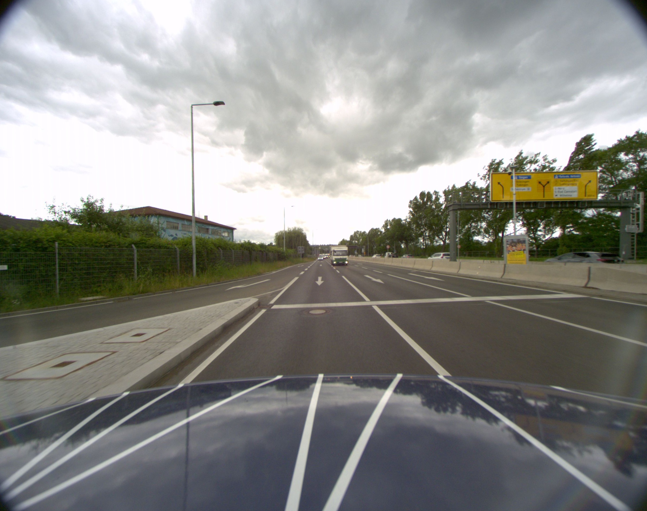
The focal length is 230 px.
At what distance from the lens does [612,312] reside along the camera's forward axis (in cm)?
648

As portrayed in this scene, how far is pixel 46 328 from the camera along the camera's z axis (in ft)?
21.1

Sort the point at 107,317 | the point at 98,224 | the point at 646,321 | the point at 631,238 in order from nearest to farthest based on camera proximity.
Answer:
1. the point at 646,321
2. the point at 107,317
3. the point at 98,224
4. the point at 631,238

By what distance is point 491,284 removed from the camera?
1226 cm

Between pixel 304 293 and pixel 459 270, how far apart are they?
10917 millimetres

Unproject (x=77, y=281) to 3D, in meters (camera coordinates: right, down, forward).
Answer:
(-10.71, 1.16, 10.02)

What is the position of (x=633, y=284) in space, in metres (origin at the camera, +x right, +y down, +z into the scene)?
(9.32, 0.87, 7.07)

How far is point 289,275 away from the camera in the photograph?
2067 centimetres

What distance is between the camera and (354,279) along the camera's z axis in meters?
18.4

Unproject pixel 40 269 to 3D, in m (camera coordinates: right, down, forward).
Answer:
(-11.15, 0.57, 9.05)

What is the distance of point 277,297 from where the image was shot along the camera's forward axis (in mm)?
9657

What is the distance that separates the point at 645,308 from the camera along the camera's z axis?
21.3ft

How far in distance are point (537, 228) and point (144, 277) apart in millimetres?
49318

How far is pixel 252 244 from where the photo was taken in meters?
28.1

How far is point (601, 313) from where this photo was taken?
6.49 metres

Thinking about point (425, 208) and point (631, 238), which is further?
point (425, 208)

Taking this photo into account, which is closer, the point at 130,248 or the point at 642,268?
the point at 130,248

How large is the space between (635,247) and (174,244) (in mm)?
43837

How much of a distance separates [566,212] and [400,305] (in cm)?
3008

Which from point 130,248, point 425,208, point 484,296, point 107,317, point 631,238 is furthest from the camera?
point 425,208

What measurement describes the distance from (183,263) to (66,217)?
6.61m

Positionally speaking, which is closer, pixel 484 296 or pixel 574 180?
pixel 484 296

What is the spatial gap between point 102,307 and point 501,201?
2716 cm
